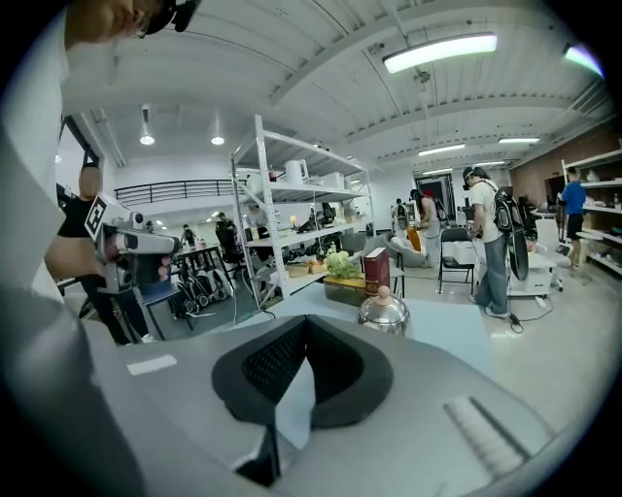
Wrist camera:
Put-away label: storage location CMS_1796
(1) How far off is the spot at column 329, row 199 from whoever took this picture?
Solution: 2.20 meters
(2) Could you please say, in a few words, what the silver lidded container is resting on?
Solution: On the light blue tabletop
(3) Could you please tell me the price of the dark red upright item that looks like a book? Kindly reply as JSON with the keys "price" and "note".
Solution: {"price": null, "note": "The price can't be told from the photo."}
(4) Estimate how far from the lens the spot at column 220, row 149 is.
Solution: 5.38 meters
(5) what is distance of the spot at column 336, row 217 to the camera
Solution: 1.67 meters
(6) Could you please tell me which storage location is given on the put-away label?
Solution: The storage location on the label is CMS_1796.
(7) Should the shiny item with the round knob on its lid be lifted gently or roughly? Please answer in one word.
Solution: Gently
